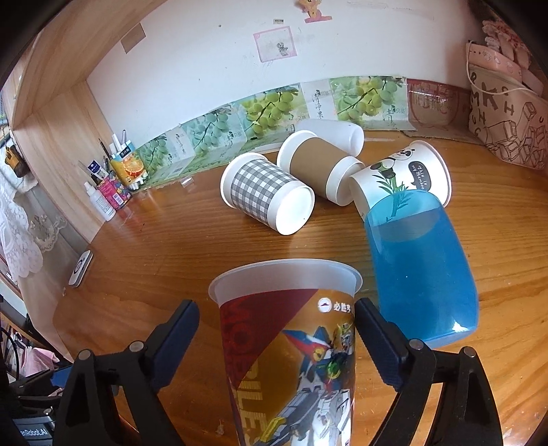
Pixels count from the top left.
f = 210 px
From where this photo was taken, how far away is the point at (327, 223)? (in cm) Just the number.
21.5
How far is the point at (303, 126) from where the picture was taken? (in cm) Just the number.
27.8
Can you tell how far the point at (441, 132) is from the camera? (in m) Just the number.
0.276
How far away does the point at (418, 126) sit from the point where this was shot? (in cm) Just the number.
30.3
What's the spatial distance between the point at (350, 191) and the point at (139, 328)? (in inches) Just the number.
11.0
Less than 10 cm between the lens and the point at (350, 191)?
No
